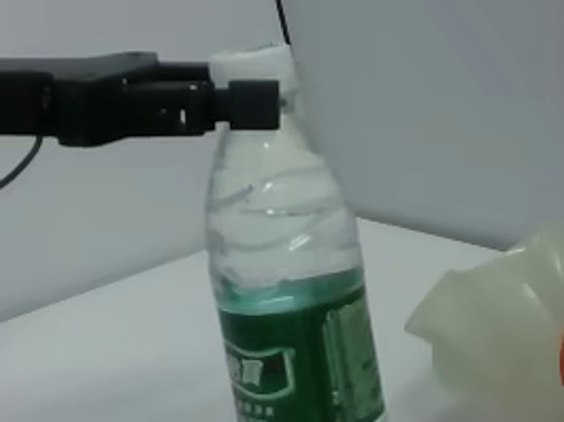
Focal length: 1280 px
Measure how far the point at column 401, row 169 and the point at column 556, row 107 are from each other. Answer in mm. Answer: 183 millimeters
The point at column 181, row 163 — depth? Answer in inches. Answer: 37.4 inches
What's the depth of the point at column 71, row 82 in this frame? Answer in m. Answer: 0.482 meters
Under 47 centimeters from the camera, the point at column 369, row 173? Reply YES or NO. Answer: NO
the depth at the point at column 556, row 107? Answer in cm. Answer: 72.6 centimeters
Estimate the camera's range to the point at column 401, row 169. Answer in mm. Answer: 892 millimeters
